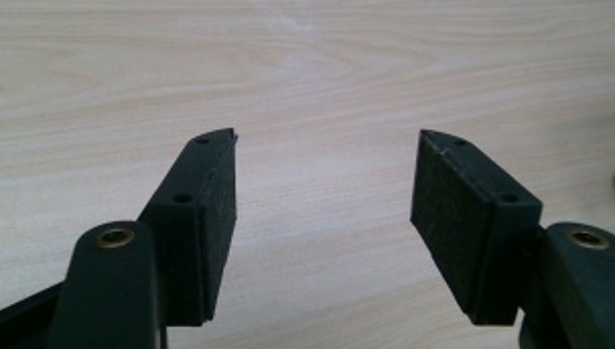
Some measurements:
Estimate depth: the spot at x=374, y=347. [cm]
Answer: 17.3
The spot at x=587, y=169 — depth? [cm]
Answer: 26.1
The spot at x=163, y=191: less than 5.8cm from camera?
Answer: no
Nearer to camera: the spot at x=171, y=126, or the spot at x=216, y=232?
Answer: spot at x=216, y=232
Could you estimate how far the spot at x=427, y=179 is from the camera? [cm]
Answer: 10.9
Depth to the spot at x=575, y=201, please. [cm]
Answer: 24.3
